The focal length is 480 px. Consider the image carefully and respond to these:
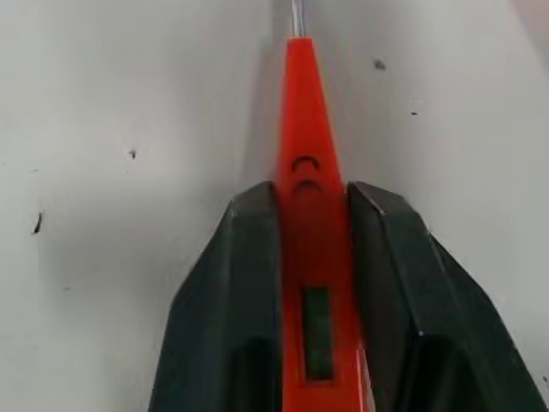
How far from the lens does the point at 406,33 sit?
0.359 feet

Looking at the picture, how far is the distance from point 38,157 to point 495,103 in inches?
4.04

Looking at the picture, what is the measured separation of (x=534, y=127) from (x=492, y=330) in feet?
0.21

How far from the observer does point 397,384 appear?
0.226ft

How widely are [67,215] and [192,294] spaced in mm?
44

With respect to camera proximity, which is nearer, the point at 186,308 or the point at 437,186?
the point at 186,308

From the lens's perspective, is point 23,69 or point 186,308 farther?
point 23,69

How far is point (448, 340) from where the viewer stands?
63 mm

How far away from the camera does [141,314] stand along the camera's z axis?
0.10 m

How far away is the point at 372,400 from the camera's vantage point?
8.8 centimetres

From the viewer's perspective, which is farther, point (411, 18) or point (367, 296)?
point (411, 18)

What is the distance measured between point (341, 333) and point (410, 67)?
2.41 inches

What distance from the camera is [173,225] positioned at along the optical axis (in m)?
0.10

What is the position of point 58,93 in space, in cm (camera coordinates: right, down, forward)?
(-4.7, -2.5, 10.3)

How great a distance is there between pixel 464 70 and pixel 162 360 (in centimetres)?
9.0

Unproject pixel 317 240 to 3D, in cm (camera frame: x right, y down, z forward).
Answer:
(0.8, 0.6, 9.1)

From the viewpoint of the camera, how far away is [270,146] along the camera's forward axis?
104 millimetres

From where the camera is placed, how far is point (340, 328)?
88 mm

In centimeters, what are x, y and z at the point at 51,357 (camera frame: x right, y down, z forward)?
(-4.5, 3.0, 9.8)

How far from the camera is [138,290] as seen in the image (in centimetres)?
9.9
